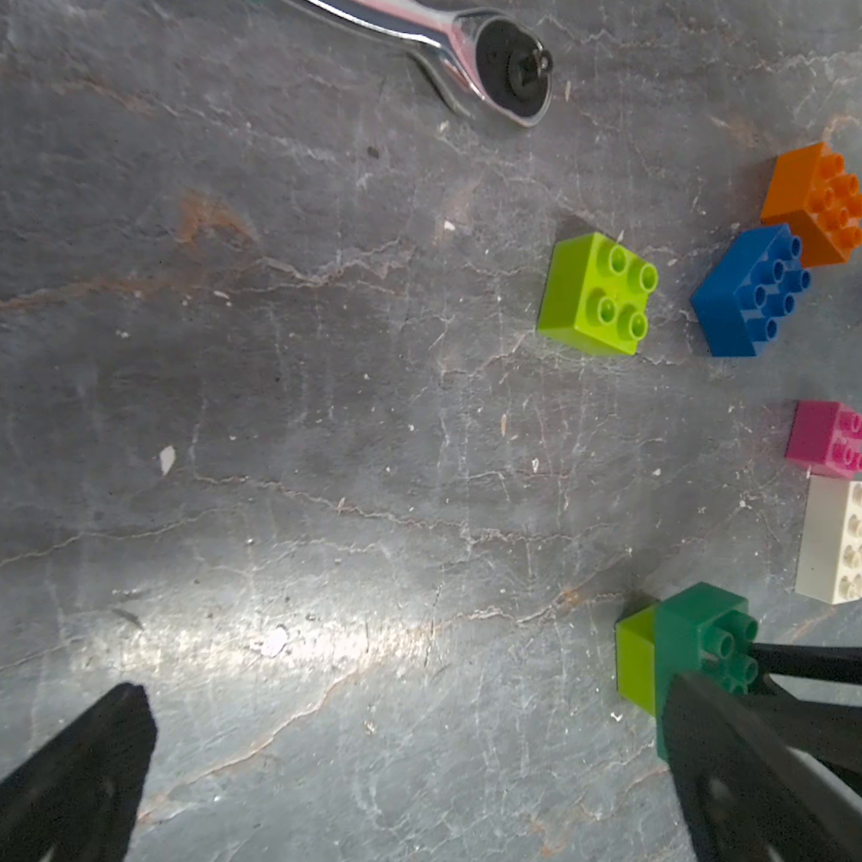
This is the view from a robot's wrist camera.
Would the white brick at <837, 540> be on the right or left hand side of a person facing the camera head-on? Left.
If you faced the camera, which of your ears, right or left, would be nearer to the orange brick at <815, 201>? Left.
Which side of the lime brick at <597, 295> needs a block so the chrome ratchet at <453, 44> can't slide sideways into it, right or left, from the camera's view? Left.
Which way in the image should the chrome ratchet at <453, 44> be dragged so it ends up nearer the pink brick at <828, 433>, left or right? Right.
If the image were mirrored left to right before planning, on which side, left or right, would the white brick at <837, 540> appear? Left.
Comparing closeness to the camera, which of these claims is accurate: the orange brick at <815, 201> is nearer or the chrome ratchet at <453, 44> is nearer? The chrome ratchet is nearer.
